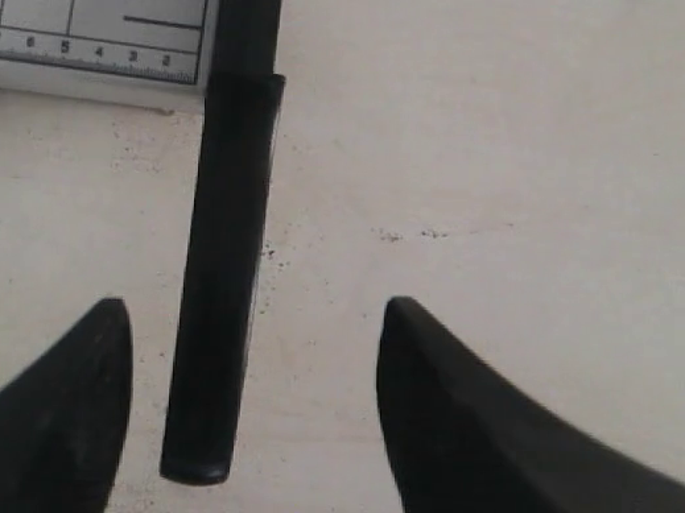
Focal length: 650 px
- Camera distance of the blade handle at (225, 278)? Use a full sentence.
- The blade handle at (225, 278) sits 9.9 cm from the camera.
- how far left or right do the fingers have to go to be in line with the blade handle at (225, 278)
Use a full sentence.
- Centering the tool tip on the blade handle at (225, 278) calls for a sideways translation of 0.5 cm left.
